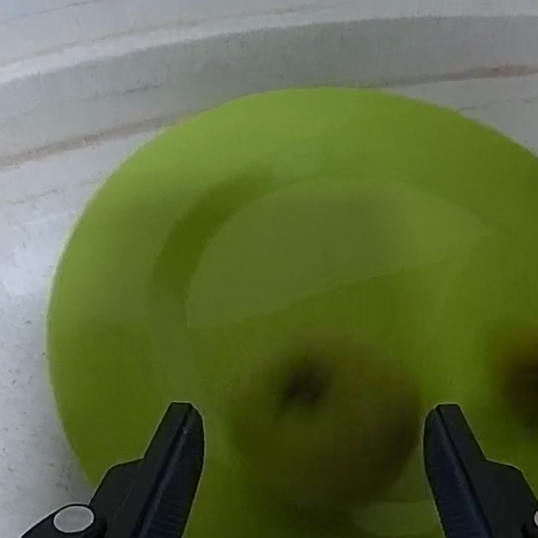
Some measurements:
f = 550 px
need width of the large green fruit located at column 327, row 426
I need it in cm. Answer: 5.5 centimeters
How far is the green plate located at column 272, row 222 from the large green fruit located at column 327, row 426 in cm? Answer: 8.4 centimeters
